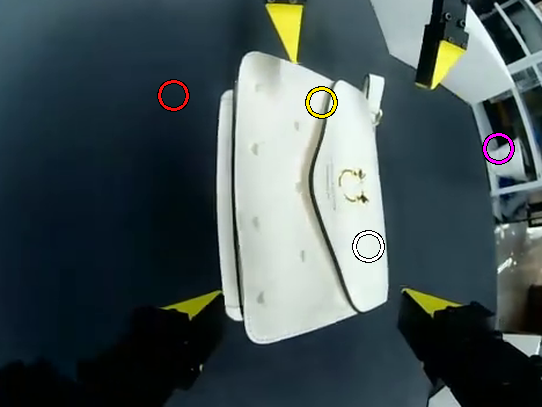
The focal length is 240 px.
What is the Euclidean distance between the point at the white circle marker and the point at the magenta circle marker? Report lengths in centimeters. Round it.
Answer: 258
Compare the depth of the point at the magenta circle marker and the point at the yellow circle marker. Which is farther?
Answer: point at the magenta circle marker
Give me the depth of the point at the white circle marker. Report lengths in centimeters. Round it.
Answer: 18
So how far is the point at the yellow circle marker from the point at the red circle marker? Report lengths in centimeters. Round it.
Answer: 13
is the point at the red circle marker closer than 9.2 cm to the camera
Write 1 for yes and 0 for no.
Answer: 0
